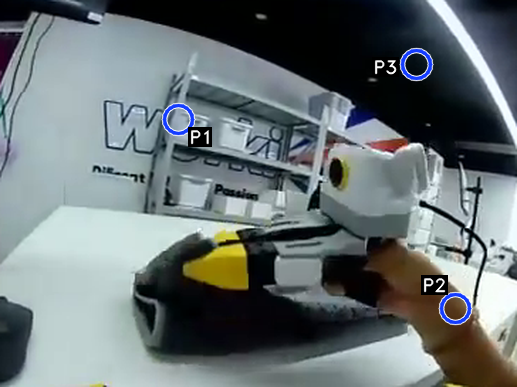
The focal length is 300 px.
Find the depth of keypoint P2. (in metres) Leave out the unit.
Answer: 0.20
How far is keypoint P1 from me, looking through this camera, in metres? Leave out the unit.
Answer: 2.28
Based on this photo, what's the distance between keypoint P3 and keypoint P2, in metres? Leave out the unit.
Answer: 3.71
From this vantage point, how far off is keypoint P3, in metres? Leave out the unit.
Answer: 3.02
